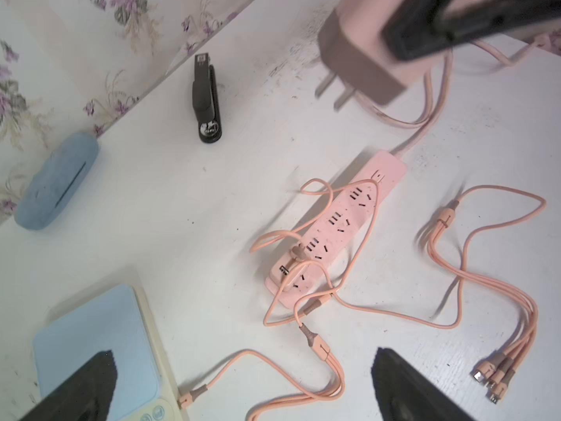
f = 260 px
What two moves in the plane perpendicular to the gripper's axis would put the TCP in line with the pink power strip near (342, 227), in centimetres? right 11.7, down 7.0
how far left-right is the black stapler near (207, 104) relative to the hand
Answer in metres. left 0.053
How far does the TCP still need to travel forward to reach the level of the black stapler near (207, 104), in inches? 13.2
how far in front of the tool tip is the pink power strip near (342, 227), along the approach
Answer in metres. 0.217
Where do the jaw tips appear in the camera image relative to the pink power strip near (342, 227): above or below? below
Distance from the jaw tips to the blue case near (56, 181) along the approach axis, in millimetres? 303
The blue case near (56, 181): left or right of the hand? left
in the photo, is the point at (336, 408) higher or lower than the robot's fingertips lower
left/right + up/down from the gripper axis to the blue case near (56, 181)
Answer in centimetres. left 27.7, down 4.7
